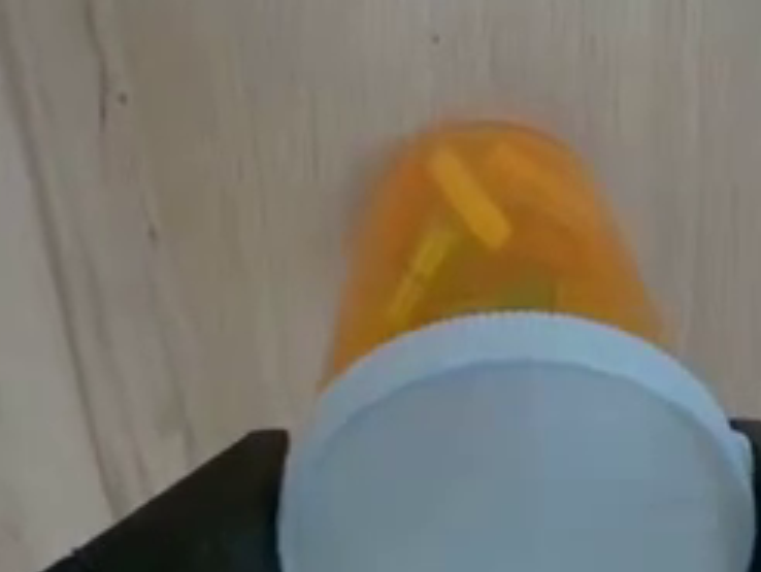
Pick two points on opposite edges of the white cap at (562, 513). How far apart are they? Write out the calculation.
Actual size ≈ 4.3 cm
Edge pixels: (279, 513), (753, 513)
Size in pixels = 753 − 279 = 474 px
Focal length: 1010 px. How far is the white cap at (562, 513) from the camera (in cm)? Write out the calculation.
Distance = focal length × actual size / size in pixels = 1010 × 4.3 / 474 = 9.2 cm
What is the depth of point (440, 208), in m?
0.131
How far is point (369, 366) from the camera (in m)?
0.086
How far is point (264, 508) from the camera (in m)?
0.089
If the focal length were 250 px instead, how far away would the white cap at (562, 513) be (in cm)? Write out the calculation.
Distance = focal length × actual size / size in pixels = 250 × 4.3 / 474 = 2.3 cm
